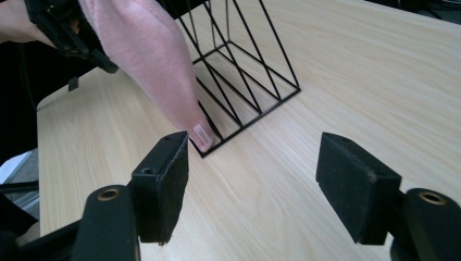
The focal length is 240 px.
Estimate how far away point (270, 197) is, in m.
0.248
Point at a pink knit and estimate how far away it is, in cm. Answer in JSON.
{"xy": [136, 29], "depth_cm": 20.9}
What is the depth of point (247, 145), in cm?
29.4
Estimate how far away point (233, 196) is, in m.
0.260
